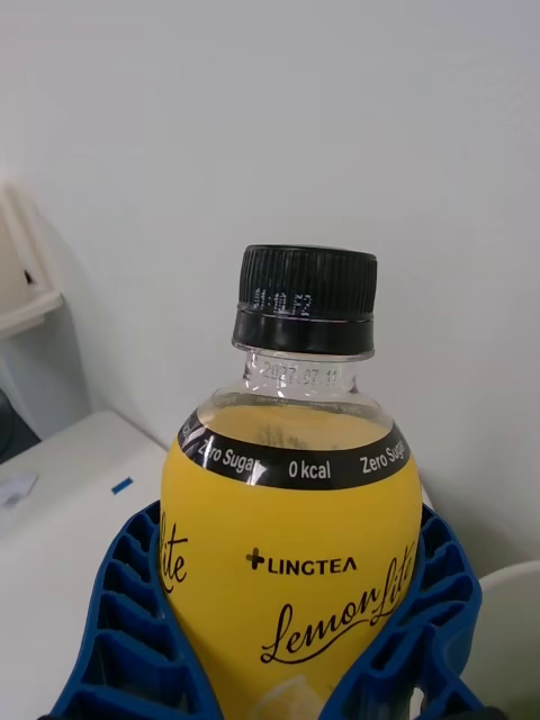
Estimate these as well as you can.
Quick one: depth of the bottle @ x=295, y=529?
Somewhere near 8.6 cm.
Compute the depth of the point at x=98, y=144 in camera coordinates.
50.5 cm.
Need depth of the point at x=459, y=228 from the camera.
That's 27.4 cm.
Estimate the camera's range to the point at x=195, y=381.
58.8 cm or so.
